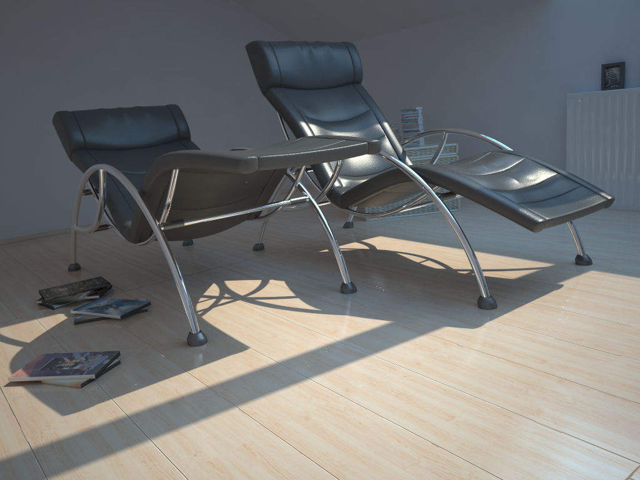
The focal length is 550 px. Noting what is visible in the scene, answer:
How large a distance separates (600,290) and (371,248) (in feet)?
4.42

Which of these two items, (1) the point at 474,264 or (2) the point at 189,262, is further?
(2) the point at 189,262

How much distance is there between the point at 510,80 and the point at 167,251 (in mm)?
3296

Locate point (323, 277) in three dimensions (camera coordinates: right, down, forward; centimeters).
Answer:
(2, 19, 280)

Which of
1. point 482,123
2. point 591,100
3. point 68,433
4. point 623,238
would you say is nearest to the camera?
point 68,433

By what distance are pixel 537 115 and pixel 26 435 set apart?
3946mm

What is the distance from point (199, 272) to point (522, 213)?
179cm

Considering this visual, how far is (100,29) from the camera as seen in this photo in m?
4.81

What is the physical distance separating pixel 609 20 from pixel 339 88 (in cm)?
190

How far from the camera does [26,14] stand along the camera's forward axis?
4.45 m

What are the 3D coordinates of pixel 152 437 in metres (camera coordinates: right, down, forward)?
(-0.45, 0.53, 1.48)

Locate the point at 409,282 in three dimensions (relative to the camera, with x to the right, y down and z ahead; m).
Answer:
(0.42, 0.20, 2.60)

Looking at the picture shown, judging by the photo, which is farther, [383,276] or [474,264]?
[383,276]

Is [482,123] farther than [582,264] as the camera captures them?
Yes

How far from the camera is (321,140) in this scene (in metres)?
2.25

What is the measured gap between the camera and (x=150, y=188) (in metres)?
2.26

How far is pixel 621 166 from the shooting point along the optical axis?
3.70 m

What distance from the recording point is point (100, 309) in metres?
2.51

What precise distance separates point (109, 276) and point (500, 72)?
10.8 ft

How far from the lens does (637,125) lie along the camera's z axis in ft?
11.7

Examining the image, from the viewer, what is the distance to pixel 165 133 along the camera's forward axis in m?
3.37

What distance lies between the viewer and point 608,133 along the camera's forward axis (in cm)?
372

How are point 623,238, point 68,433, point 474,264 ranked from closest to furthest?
1. point 68,433
2. point 474,264
3. point 623,238
